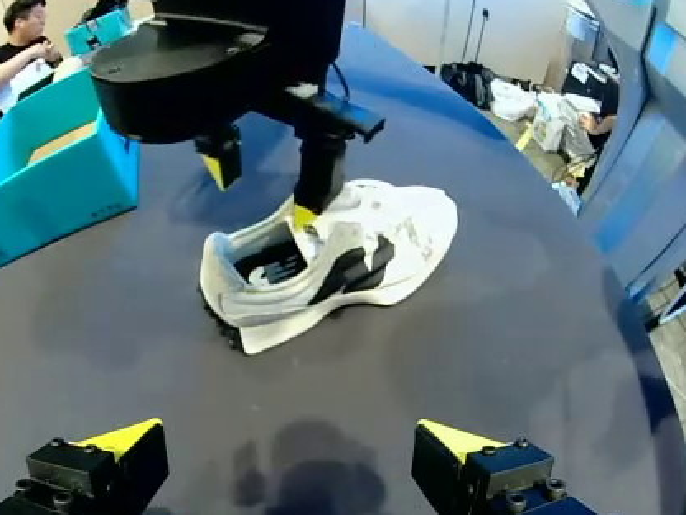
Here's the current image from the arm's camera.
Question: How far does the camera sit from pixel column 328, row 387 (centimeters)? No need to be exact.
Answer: Approximately 31 cm.

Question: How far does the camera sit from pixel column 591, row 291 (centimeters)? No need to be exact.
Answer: Approximately 40 cm.

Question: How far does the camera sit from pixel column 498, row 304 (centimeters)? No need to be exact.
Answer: Approximately 38 cm.

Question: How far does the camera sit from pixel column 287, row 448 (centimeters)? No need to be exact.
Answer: Approximately 27 cm.

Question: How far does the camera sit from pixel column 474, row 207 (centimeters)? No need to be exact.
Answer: Approximately 46 cm.

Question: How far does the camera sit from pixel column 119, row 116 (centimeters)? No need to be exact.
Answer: Approximately 10 cm.

